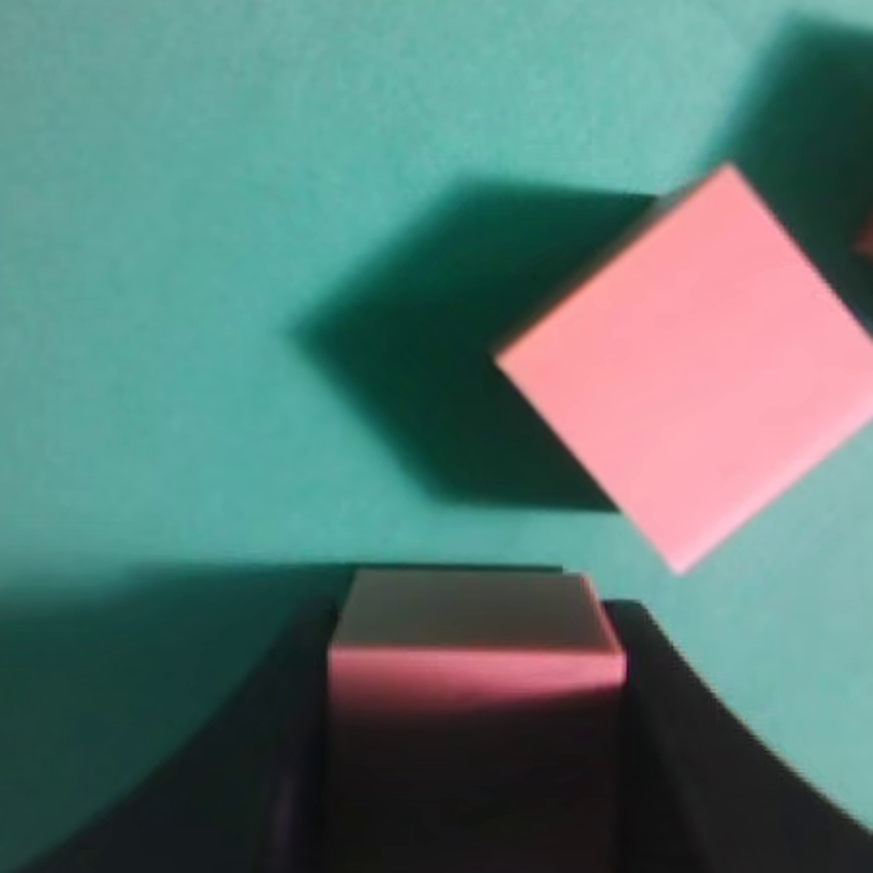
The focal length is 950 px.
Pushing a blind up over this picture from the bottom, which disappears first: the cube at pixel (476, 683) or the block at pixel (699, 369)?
the cube
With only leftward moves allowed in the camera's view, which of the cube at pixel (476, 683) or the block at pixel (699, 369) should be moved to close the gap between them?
the block
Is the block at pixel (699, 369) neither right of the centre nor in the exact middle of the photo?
no
